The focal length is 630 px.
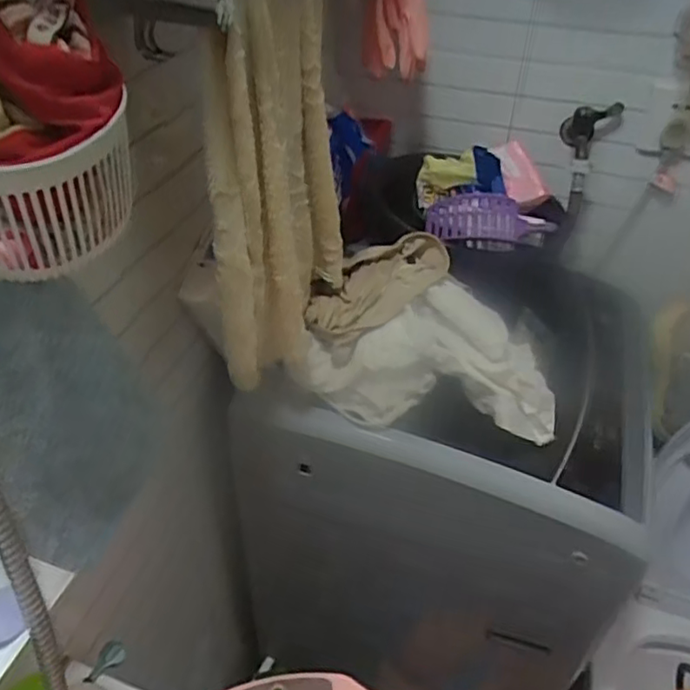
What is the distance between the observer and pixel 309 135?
608mm

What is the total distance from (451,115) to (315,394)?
572mm

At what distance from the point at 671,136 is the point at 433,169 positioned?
347 mm

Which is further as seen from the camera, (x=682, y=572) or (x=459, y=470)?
(x=682, y=572)

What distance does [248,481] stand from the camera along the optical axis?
0.830m

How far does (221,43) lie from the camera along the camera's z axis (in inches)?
16.87

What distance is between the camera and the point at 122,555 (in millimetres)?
1177

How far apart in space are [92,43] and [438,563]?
687mm

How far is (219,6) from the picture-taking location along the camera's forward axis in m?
0.404

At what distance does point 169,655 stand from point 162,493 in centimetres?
34.8

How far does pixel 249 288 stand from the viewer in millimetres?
564

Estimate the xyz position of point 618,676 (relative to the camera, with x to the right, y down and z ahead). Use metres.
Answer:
(0.460, 0.559, 1.062)

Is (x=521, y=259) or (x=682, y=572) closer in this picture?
(x=521, y=259)

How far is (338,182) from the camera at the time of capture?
0.839 meters

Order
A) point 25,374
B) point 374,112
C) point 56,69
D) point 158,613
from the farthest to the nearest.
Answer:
point 158,613, point 374,112, point 25,374, point 56,69

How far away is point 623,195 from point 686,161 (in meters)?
0.096

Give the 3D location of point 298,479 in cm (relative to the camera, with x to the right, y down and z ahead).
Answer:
(-5.8, 16.7, 78.4)

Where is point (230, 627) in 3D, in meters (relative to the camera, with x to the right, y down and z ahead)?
(-0.220, 0.544, 1.212)

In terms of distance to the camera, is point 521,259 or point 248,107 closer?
point 248,107

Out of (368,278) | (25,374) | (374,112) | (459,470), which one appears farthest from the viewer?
(374,112)

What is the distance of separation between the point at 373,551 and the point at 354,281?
358 mm

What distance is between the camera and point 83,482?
1.712 feet

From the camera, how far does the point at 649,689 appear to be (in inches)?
41.71
